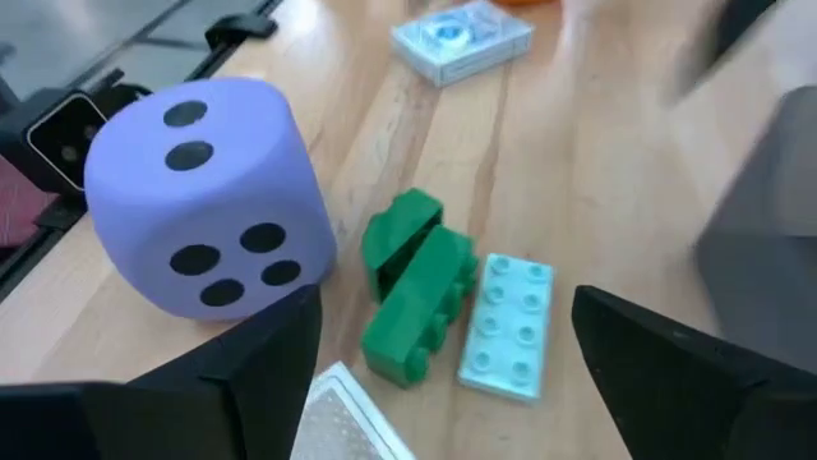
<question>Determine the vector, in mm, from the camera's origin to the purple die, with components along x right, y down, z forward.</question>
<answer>(-69, -13, 141)</answer>
